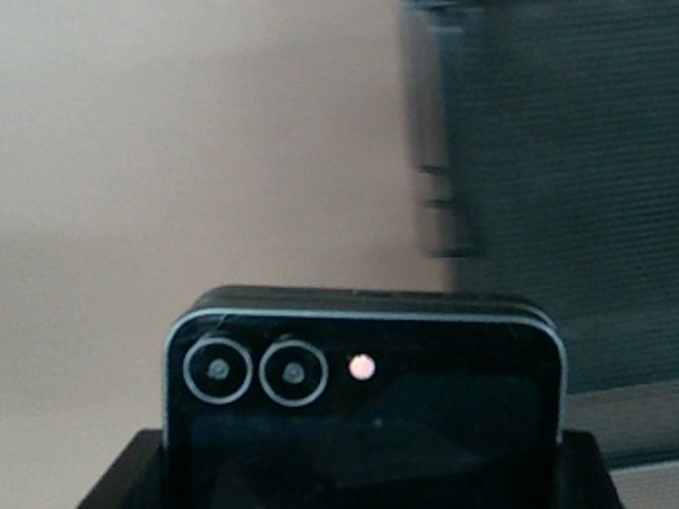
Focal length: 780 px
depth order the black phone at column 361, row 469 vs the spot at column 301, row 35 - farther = spot at column 301, row 35
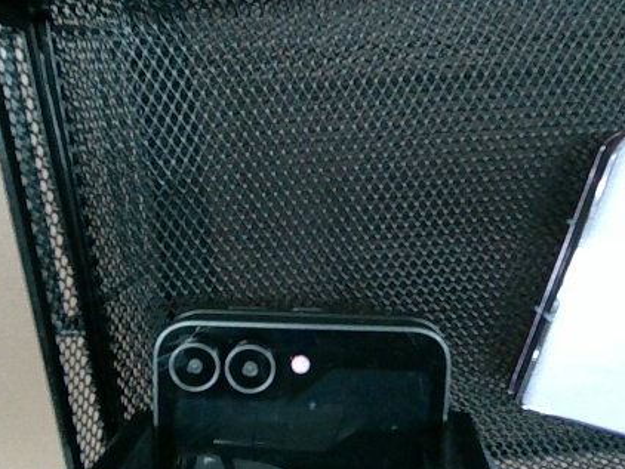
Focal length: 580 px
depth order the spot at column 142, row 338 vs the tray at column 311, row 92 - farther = tray at column 311, row 92
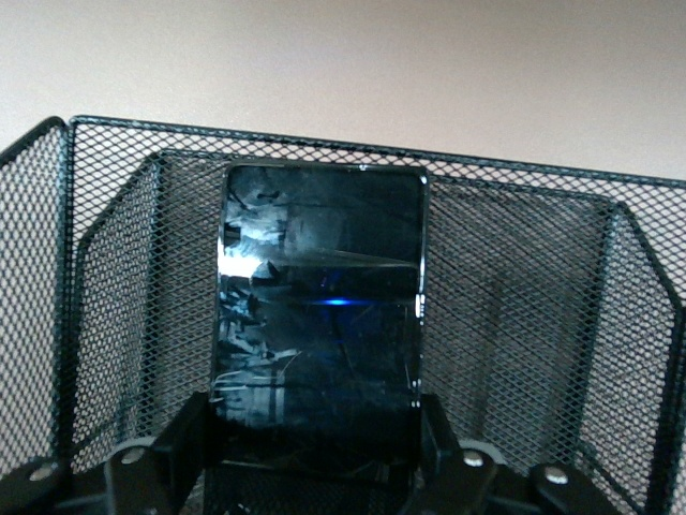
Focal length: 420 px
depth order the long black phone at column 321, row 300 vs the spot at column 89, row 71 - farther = spot at column 89, row 71
